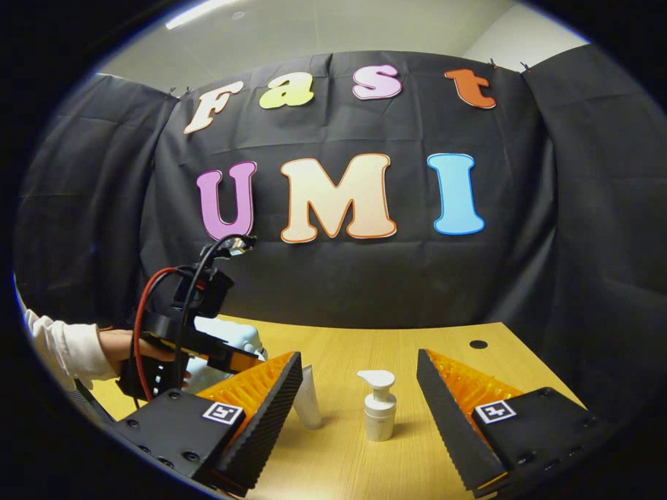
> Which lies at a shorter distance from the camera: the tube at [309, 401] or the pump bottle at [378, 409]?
pump bottle
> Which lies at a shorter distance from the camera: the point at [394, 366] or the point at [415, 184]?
point at [394, 366]
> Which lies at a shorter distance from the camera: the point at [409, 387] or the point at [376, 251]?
point at [409, 387]
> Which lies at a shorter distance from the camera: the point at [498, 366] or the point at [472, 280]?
point at [498, 366]
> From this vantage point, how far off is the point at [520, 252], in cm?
60.3
